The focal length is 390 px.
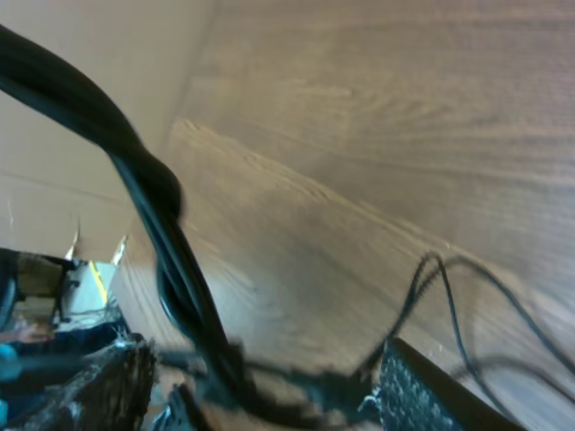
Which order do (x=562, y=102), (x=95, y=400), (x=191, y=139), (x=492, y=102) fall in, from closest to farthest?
(x=95, y=400), (x=562, y=102), (x=492, y=102), (x=191, y=139)

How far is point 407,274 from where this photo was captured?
1.244 feet

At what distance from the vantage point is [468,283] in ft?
1.111

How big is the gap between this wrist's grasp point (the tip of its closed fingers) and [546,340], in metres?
0.281

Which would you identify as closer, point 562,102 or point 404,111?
point 562,102

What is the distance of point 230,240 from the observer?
0.594 m

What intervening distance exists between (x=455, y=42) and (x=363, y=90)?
0.365 feet

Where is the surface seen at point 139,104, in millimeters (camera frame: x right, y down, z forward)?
(-311, -233, 802)

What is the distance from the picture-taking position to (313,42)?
565mm

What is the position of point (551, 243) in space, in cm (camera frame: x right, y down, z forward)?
(20.1, 2.1, 30.3)

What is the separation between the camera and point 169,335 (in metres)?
0.659

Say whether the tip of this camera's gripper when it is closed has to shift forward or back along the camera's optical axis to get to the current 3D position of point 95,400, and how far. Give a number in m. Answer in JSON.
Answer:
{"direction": "back", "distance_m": 0.031}

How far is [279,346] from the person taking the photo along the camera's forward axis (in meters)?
0.474

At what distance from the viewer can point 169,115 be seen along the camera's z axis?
84.8 centimetres

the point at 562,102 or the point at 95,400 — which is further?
the point at 562,102

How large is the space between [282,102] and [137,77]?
1.240 feet

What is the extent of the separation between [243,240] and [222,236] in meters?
0.056

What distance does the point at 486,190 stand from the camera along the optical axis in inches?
13.58

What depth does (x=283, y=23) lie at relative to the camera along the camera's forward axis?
2.077 ft

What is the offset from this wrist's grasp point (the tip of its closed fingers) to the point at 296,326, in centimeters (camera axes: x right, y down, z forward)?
(1.4, 9.7, 36.8)

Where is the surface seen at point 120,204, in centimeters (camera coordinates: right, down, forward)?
(-37.1, -2.5, 84.7)

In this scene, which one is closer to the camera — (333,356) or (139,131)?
(333,356)

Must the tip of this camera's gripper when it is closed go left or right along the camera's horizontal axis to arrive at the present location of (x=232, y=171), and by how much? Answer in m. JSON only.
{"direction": "left", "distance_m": 0.086}

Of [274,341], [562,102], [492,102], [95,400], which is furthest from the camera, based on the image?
[274,341]

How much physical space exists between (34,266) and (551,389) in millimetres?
3901

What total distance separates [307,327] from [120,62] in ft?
2.090

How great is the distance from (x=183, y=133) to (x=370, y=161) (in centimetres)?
48.4
